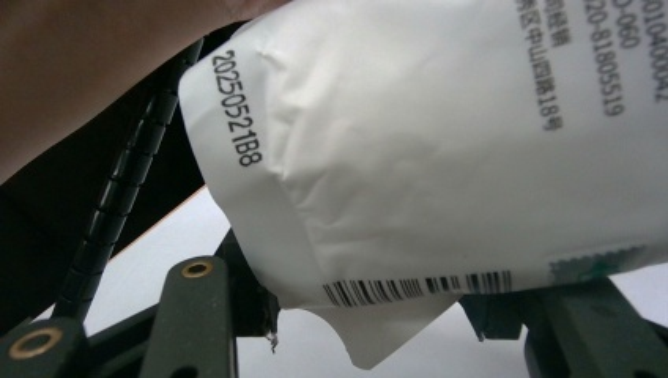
The point at (500, 322) lies at roughly 7.4 centimetres from the camera.
The camera sees the point at (549, 262) at a depth of 5.9 centimetres.
Seen from the camera, the point at (511, 281) lies at a depth of 6.2 centimetres.
The point at (446, 202) appears at a camera distance of 5.9 centimetres.
Of the point at (188, 252) and the point at (567, 266), the one sitting further away is the point at (188, 252).
Measured in 3D, the distance from the point at (511, 281) to the point at (567, 266) is 0.9 centimetres.
The estimated distance from the point at (500, 322) to the point at (549, 262) is 2.2 centimetres.
